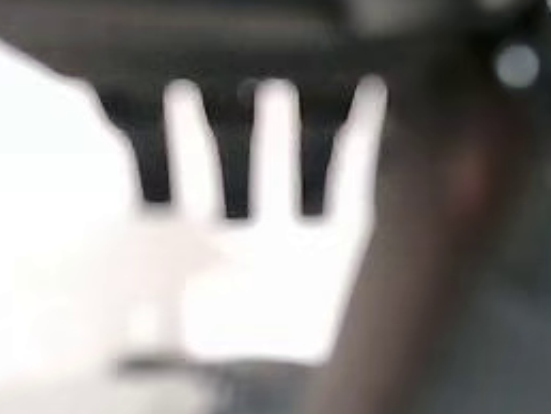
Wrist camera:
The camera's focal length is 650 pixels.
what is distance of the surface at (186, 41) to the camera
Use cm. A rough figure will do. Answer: 7 centimeters.
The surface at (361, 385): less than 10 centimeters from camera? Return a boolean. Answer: True
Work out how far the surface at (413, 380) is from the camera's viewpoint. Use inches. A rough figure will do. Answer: 2 inches.
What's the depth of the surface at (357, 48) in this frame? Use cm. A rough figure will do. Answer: 6 centimeters.
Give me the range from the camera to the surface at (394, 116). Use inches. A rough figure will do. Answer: 3 inches.
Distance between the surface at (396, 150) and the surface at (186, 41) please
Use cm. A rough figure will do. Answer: 2 centimeters.
